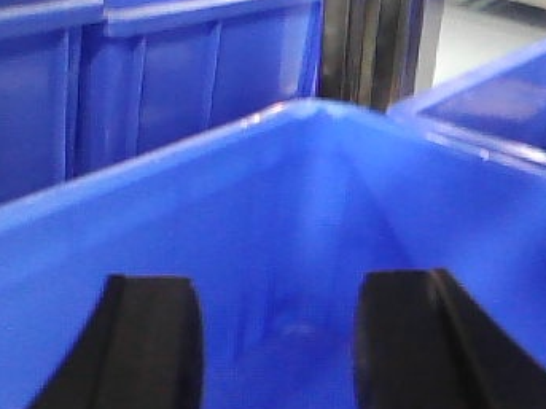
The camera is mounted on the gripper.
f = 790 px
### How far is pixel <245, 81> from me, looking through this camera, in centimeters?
74.2 cm

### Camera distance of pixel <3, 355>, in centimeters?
33.2 cm

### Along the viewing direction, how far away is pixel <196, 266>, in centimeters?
41.6 cm

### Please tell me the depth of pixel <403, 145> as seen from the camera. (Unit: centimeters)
43.5 cm

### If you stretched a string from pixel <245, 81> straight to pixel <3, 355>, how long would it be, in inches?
17.8 in

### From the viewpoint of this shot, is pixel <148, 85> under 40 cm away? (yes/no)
no

